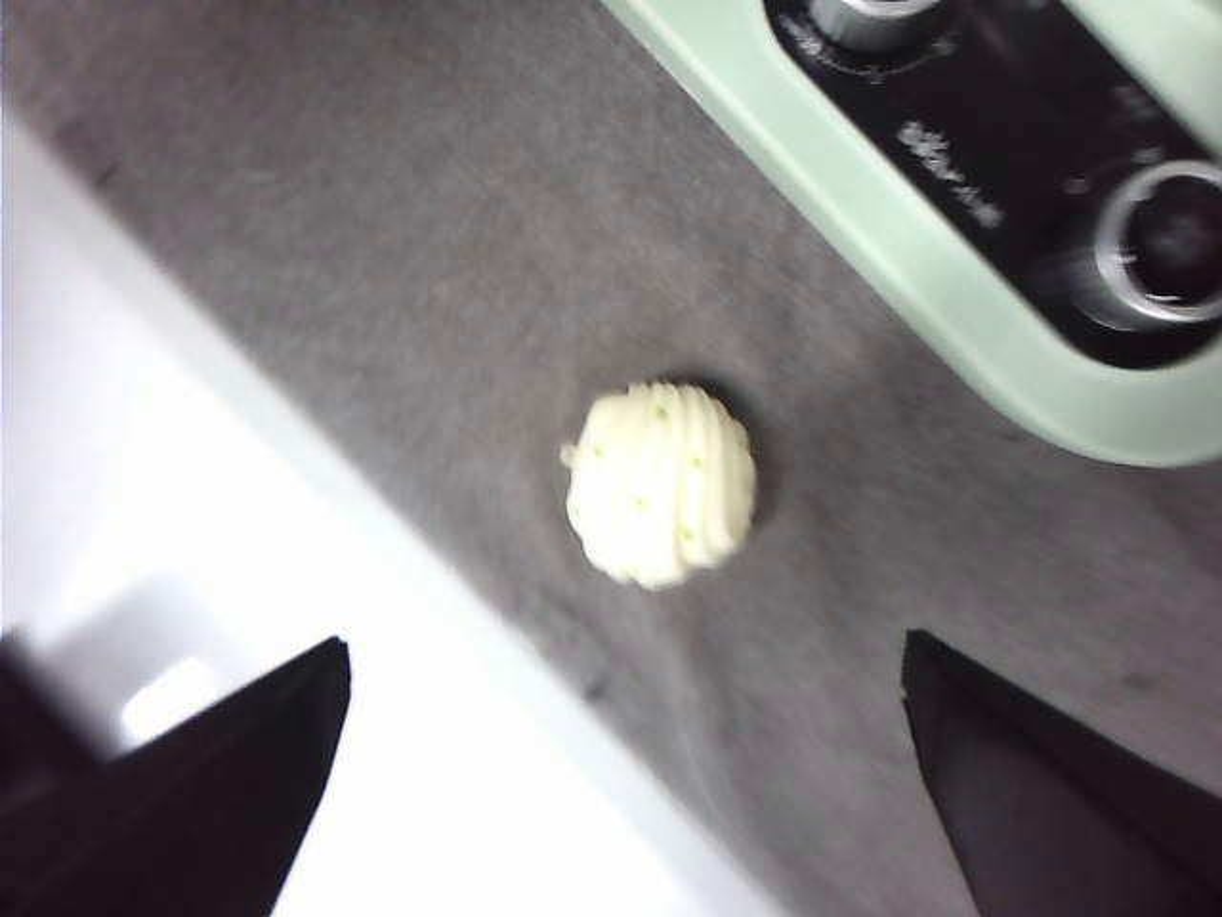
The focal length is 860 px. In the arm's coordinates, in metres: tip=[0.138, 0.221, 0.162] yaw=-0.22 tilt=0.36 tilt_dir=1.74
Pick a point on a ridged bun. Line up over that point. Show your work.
Ridged bun: pixel (659, 482)
Where the gripper would land: (686, 547)
Error right in the picture ≈ -0.007 m
Error up in the picture ≈ 0.018 m
Picture right, in the arm's axes = (cos(yaw), sin(yaw)) = (cos(-0.22), sin(-0.22)) = (0.976, -0.218)
Picture up, in the arm's axes = (-sin(yaw), cos(yaw)) = (0.218, 0.976)
Move = error right · picture right + error up · picture up = -0.007 · (0.976, -0.218) + 0.018 · (0.218, 0.976) = (-0.003, 0.019) m
Target = tip + move = (0.138, 0.221) + (-0.003, 0.019) = (0.135, 0.240) m
Distance to move = √((-0.003)² + 0.019²) = 0.019 m
Already lined up (within 0.02 m)? 0.019 < 0.02, so yes
